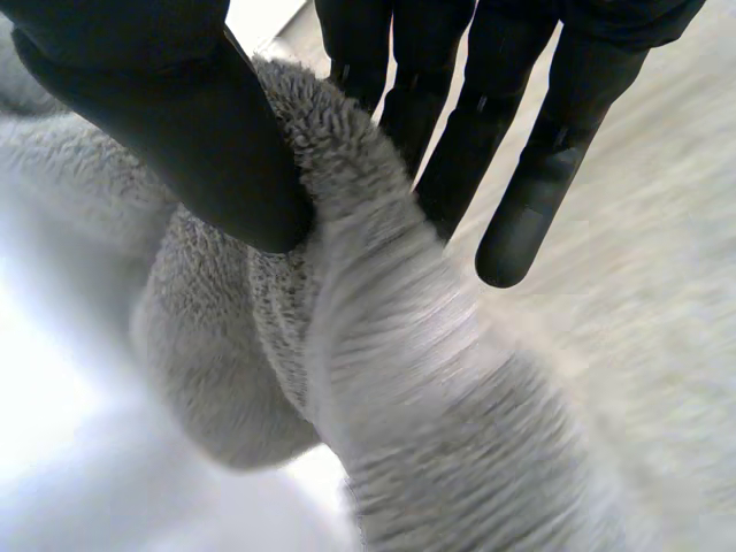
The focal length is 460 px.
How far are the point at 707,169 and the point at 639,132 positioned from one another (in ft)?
0.294

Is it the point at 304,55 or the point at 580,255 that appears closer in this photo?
the point at 580,255

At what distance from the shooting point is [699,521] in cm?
51.9

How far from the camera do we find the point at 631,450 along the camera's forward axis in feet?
1.834

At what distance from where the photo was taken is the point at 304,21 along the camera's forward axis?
90.1cm

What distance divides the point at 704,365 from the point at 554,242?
8.87 inches

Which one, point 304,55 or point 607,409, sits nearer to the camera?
point 607,409

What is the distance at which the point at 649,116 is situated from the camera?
1.877 ft

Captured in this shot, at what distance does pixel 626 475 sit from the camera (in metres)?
0.560

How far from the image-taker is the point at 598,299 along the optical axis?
0.591m

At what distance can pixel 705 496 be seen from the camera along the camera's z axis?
1.698 ft

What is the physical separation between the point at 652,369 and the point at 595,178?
25.4cm

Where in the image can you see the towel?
(380, 380)

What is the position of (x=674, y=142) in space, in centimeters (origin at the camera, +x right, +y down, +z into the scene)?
(38.4, -16.1, 55.6)

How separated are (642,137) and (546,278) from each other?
215 millimetres

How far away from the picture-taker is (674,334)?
1.781 ft

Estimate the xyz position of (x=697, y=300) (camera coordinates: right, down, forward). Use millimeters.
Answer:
(396, 34, 532)
